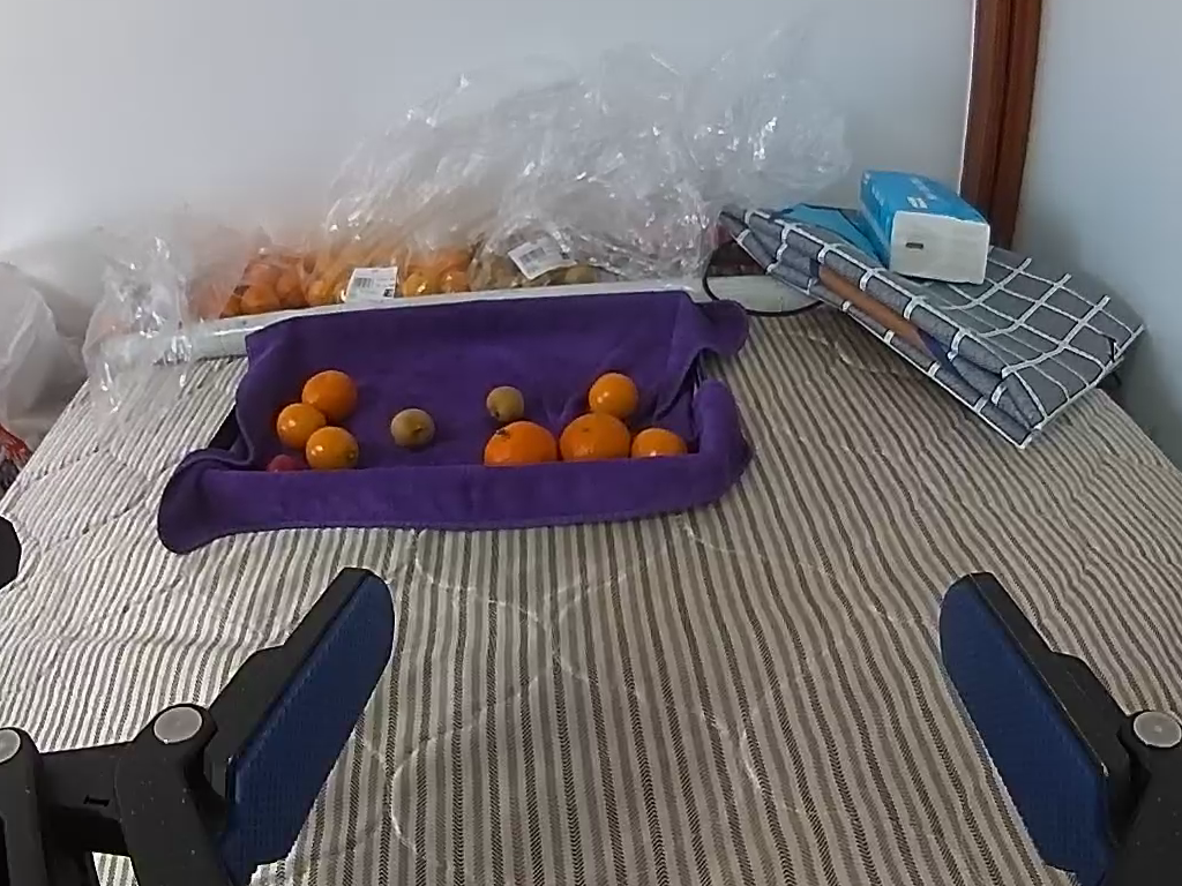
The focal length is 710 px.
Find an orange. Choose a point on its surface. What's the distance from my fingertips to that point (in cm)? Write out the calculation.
Where the fingertips would meet: pixel (671, 576), depth ≈ 12.9 cm
Orange: pixel (598, 435), depth ≈ 40.2 cm
Forward = object depth - fingertip depth = 40.2 - 12.9 = 27.3 cm
Right of the fingertips ≈ -3.9 cm
Down from the fingertips ≈ -0.6 cm
Total distance = √(forward² + right² + down²) = √(27.3² + (-3.9)² + (-0.6)²) = 27.6 cm
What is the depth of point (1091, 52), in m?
0.532
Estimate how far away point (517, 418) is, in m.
0.466
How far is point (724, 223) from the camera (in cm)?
61.0
